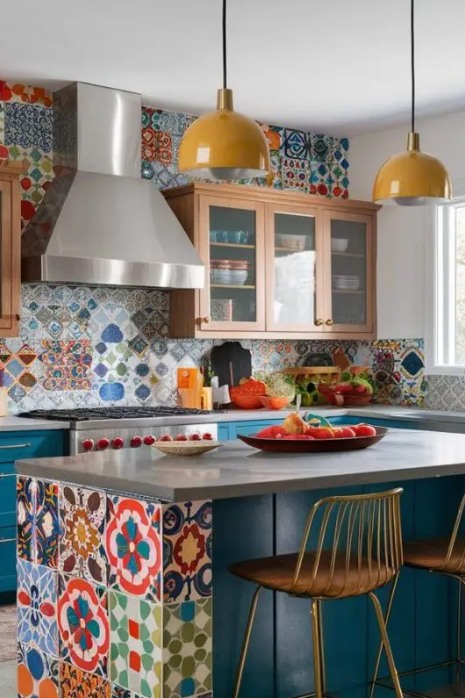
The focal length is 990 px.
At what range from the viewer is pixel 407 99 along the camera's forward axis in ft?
19.2

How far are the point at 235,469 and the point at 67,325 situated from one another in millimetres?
2873

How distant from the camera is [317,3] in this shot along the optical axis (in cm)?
428

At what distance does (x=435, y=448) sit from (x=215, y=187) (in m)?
2.75

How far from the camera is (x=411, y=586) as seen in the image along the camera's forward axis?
3623 mm

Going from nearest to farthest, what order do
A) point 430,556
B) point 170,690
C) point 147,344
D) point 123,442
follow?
1. point 170,690
2. point 430,556
3. point 123,442
4. point 147,344

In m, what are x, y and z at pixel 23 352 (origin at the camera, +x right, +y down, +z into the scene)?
(-1.16, 0.02, 5.52)

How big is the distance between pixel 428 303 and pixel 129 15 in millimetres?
2853

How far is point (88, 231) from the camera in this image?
17.3ft

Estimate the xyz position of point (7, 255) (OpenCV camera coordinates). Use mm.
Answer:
(-1161, -484, 5125)

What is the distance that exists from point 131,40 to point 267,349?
2.47 m

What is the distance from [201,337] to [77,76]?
1604 mm

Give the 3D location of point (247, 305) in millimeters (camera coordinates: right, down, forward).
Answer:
(93, -261, 6060)

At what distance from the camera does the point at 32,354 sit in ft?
18.2

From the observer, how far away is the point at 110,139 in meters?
5.59

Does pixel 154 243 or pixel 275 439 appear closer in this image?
pixel 275 439

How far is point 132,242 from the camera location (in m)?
5.42

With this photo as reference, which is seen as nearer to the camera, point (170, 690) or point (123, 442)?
point (170, 690)

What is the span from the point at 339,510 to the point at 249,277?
344 centimetres

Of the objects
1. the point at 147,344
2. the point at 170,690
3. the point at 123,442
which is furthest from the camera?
the point at 147,344

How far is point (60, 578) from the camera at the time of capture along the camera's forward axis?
3.11m

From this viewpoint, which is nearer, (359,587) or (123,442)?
(359,587)

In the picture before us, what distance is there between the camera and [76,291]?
5720 millimetres
